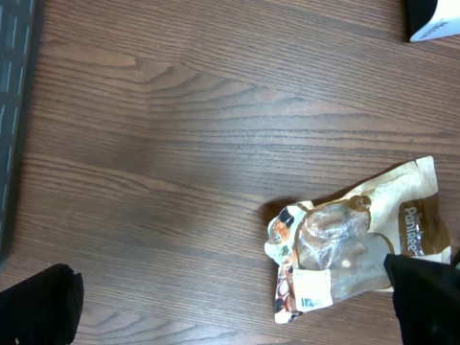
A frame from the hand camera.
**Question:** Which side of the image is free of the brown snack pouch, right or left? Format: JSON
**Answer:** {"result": "left"}

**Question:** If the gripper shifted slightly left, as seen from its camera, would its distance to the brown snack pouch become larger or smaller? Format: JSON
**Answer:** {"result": "larger"}

